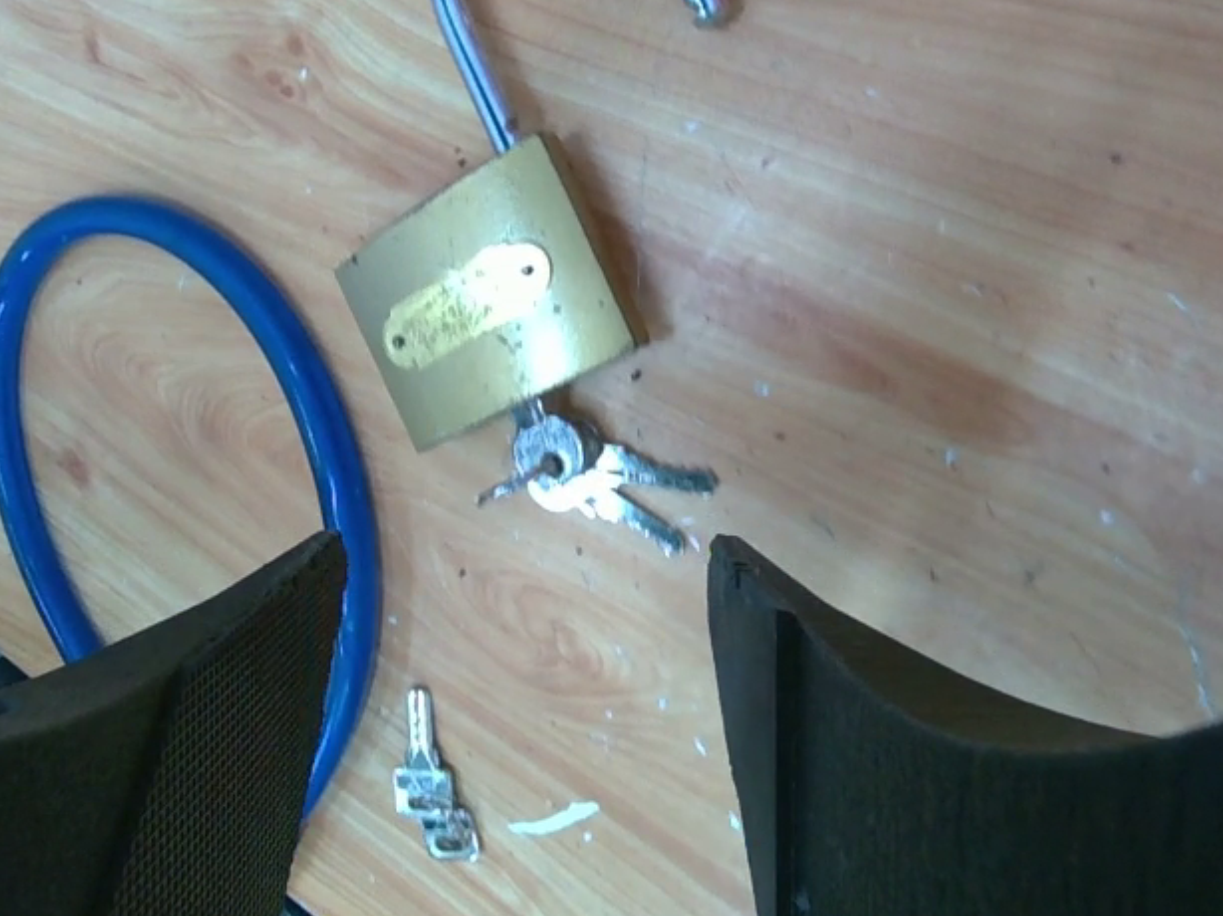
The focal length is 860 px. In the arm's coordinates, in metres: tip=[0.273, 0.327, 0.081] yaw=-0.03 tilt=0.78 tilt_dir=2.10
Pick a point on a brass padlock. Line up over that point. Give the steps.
Brass padlock: pixel (485, 307)
Going straight down, the gripper lands at: (652, 480)
Error right in the picture ≈ -0.033 m
Error up in the picture ≈ 0.039 m
Picture right, in the arm's axes = (cos(yaw), sin(yaw)) = (cos(-0.03), sin(-0.03)) = (1.000, -0.030)
Picture up, in the arm's axes = (-sin(yaw), cos(yaw)) = (0.030, 1.000)
Move = error right × picture right + error up × picture up = -0.033 × (1.000, -0.030) + 0.039 × (0.030, 1.000) = (-0.032, 0.040) m
Goal = tip + move = (0.273, 0.327) + (-0.032, 0.040) = (0.241, 0.367) m
Length of the move = √((-0.032)² + 0.040²) = 0.051 m
Lined up before moving (within 0.02 m)? 0.051 ≥ 0.02, so no
